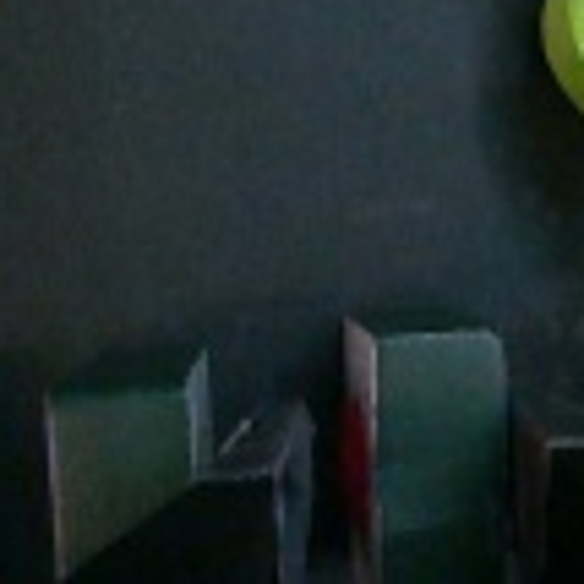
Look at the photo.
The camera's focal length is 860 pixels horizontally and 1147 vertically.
What is the distance between the camera and the surface at <19, 466> in m? Leave out the unit.

0.169

Measure how far the surface at <139, 461> and the surface at <308, 199> are from each other. Measure in m. Leave out the unit.

0.055

At what distance from the camera does the surface at <308, 199> appear in m? Leave out the unit.

0.170

Which is nearer in depth, the surface at <139, 461> or the surface at <133, 199>?

surface at <139, 461>

Is the surface at <73, 532> farther from the camera than the surface at <286, 210>? Write 1 for yes and 0 for no.

0

Estimate the camera's range to the surface at <575, 51>. Measure in m. Leave out the unit.

0.144

Kindly provide the distance between the surface at <73, 532> and the surface at <286, 210>. Measure in m. Leave out the unit.

0.062

